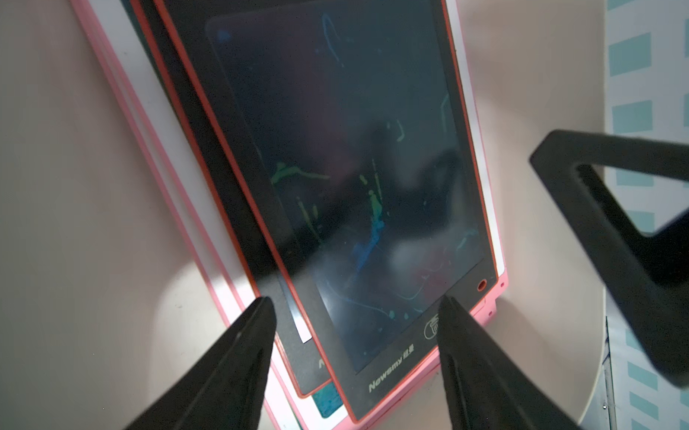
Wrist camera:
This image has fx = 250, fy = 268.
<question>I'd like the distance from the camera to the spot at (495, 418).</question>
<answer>6.1cm</answer>
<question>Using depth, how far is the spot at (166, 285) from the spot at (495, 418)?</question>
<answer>13.0cm</answer>
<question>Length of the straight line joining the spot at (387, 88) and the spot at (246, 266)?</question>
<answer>10.6cm</answer>
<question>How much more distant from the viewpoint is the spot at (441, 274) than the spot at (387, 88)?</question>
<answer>2.7cm</answer>
